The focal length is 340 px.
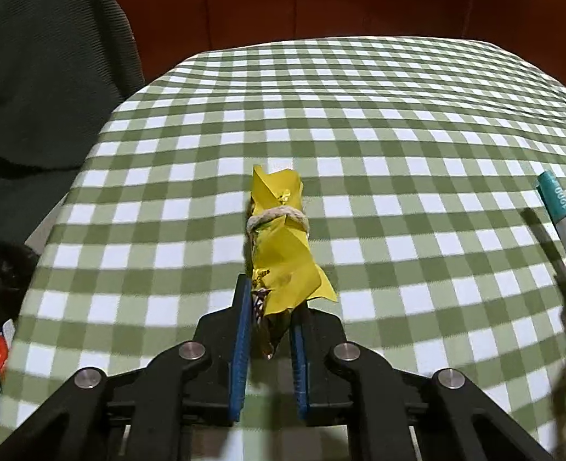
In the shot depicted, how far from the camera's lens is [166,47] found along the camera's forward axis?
1.00m

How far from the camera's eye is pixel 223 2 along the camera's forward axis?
95.6cm

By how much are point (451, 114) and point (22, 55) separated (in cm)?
118.6

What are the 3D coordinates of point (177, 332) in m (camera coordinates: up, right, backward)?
(-0.042, -0.042, -0.129)

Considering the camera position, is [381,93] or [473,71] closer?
[381,93]

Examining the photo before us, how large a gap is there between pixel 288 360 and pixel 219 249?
0.194 feet

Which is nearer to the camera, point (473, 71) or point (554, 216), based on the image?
point (554, 216)

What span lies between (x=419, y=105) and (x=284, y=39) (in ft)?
3.67

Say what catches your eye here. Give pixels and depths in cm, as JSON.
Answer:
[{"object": "sachet", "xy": [559, 206], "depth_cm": 14.6}, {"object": "crumpled yellow wrapper", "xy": [279, 228], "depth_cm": 12.5}, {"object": "green checked tablecloth", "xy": [408, 134], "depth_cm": 21.2}]

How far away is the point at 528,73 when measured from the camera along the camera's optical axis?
0.37 meters

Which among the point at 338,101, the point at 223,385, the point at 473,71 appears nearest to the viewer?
the point at 223,385

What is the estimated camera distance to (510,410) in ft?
0.35

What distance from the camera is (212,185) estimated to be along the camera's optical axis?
17.9 centimetres

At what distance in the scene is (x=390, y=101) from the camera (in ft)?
0.80

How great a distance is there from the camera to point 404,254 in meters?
0.16

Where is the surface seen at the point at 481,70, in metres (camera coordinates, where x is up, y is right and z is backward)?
(0.200, 0.260, -0.347)

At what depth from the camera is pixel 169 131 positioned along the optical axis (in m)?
0.21

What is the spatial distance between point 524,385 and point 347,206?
0.428 ft
